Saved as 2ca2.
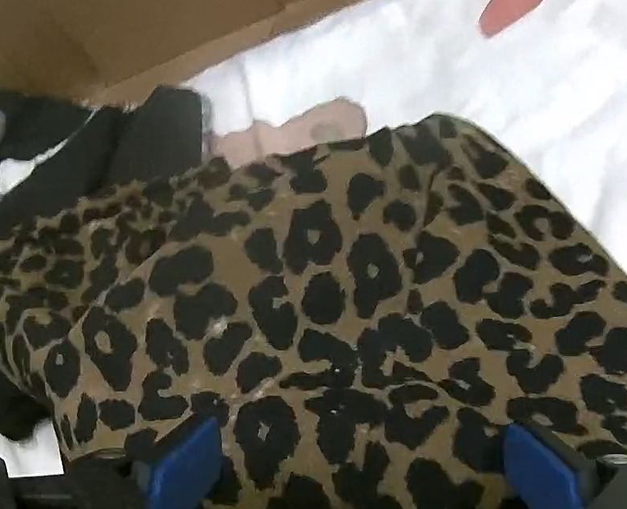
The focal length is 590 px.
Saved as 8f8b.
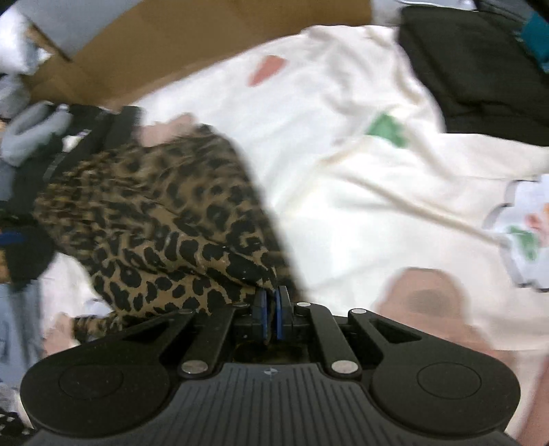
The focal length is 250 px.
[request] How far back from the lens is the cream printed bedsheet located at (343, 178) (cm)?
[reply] 25.0cm.
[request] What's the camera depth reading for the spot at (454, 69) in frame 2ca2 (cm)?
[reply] 38.7cm.
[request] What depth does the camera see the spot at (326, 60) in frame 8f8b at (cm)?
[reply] 32.2cm.
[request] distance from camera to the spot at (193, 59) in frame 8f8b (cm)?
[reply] 49.4cm.
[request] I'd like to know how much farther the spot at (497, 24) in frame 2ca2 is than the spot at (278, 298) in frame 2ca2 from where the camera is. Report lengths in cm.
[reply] 16.3cm.
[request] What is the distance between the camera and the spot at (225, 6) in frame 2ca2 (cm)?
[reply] 64.7cm.
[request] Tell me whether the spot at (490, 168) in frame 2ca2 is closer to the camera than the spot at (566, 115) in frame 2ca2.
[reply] Yep.
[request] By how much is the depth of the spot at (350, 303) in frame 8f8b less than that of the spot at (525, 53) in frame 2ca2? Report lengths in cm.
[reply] 15.2cm.
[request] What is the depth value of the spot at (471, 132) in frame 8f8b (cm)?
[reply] 21.7cm.
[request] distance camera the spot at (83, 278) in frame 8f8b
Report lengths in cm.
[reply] 34.8cm.
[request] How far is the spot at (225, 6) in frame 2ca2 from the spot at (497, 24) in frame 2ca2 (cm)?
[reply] 35.9cm.
